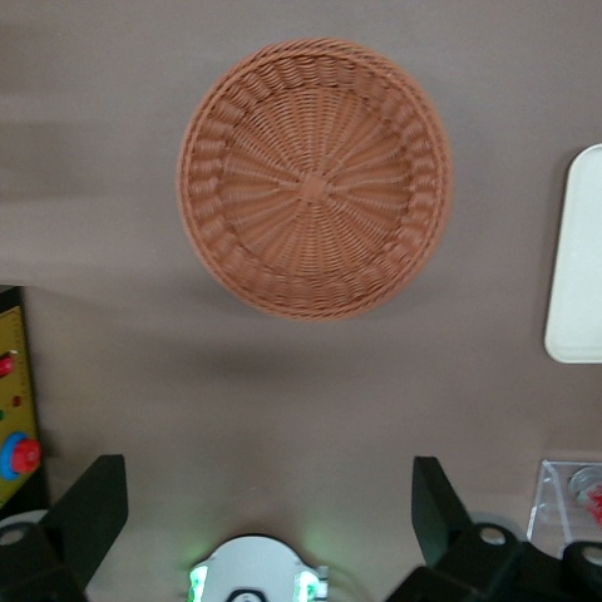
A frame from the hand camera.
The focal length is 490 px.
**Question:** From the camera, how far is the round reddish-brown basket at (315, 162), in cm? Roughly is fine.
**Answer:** 55 cm.

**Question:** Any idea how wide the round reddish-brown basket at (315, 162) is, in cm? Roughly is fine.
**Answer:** 29 cm.

